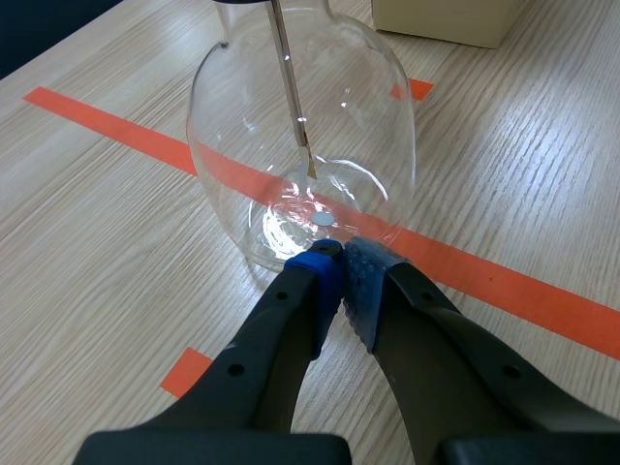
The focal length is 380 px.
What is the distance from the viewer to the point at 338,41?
12.0 centimetres

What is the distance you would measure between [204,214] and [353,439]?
0.14 metres

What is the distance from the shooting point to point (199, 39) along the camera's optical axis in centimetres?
34.3

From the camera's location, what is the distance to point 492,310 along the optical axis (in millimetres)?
157

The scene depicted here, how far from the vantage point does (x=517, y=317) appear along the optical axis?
0.15 meters

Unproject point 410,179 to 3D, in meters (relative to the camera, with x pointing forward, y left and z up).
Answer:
(0.203, -0.052, 0.032)

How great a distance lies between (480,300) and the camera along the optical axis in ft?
0.53

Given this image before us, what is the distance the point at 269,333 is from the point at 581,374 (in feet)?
0.41

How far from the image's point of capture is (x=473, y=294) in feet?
0.53

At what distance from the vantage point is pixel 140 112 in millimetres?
291

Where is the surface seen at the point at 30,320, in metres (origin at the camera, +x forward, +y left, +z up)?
(0.198, 0.148, -0.042)

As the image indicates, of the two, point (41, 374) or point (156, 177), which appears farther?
point (156, 177)

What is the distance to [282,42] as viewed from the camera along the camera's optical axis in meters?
0.11

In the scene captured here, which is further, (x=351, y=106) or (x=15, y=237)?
(x=15, y=237)

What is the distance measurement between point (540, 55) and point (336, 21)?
0.637ft

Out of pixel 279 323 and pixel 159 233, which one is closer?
pixel 279 323

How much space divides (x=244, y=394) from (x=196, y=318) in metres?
0.12

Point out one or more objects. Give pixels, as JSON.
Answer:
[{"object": "clear glass metal-capped electroscope flask", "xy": [301, 146]}]
